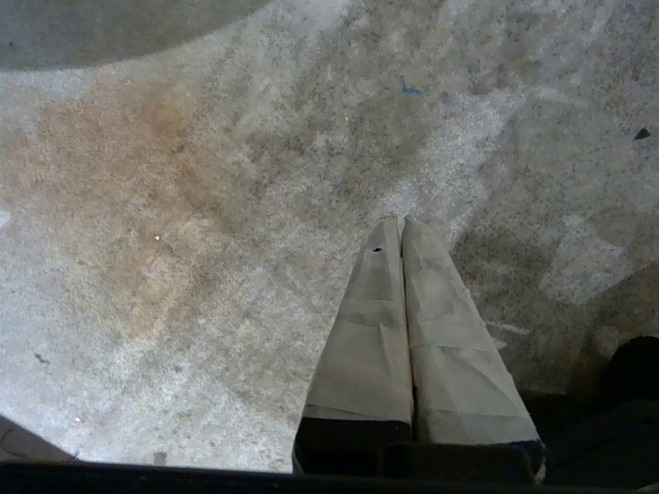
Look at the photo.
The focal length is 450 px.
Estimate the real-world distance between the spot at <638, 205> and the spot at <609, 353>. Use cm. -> roughly 17.3 centimeters
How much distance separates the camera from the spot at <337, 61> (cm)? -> roughly 43.1 centimeters
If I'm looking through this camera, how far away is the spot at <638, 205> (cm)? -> roughly 44.2 centimeters
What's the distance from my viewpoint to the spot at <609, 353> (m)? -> roughly 0.489 meters
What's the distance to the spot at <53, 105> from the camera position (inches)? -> roughly 18.4 inches
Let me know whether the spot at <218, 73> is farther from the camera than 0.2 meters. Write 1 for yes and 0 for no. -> 1
